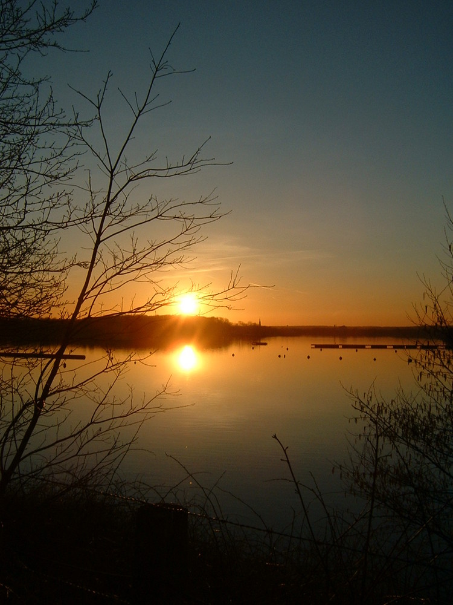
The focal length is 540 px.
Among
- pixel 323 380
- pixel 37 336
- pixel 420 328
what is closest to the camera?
pixel 37 336

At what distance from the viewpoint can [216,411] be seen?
25.0 meters

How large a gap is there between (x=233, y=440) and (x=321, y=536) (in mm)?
8858

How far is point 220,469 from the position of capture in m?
14.0

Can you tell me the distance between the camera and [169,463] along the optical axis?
1420 centimetres

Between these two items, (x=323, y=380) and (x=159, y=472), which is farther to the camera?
(x=323, y=380)

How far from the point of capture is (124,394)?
84.8ft

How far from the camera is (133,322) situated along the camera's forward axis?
4.34 metres

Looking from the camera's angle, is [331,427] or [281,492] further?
[331,427]

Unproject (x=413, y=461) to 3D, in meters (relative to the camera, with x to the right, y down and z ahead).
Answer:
(4.65, 3.94, 13.33)

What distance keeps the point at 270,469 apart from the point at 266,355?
59.1 meters

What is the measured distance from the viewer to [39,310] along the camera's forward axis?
4.21 meters

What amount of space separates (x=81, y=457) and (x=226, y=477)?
11.7 ft

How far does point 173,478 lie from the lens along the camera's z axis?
12.7m

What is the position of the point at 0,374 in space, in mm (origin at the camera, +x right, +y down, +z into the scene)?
(-1763, 562, 4180)

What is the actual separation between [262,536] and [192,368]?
42887 mm

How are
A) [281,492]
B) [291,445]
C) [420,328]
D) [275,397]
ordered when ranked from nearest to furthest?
[420,328], [281,492], [291,445], [275,397]

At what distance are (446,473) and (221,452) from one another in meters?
8.99

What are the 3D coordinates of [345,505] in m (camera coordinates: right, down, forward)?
(2.46, 4.17, 11.04)

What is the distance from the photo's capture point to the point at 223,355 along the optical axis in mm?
73375

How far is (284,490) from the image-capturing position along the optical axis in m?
12.0

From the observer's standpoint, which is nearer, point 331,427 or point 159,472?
point 159,472

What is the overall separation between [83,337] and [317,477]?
10.4 meters
